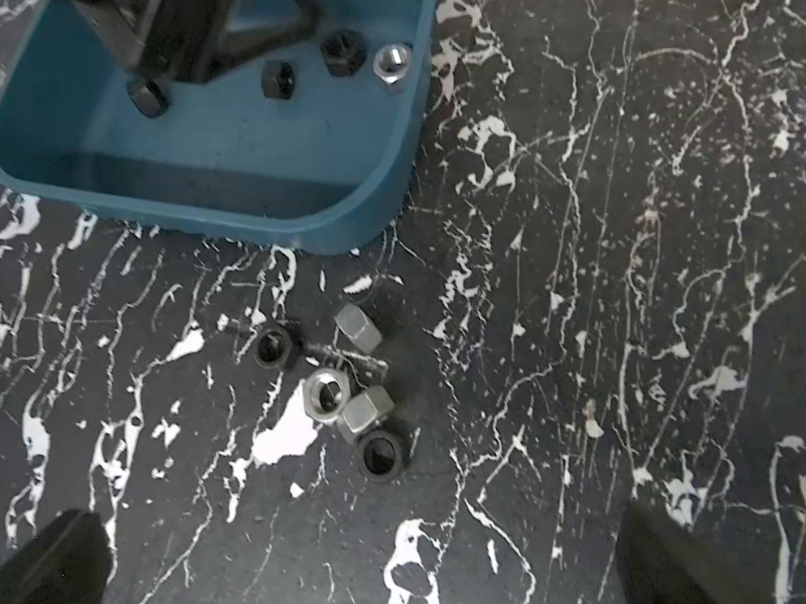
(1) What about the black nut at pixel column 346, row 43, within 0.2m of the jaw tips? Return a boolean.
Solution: False
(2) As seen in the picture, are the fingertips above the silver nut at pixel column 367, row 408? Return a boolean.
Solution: False
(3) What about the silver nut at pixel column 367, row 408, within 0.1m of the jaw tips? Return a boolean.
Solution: False
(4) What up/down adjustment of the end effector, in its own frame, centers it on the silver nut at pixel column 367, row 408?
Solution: Down: 0.085m
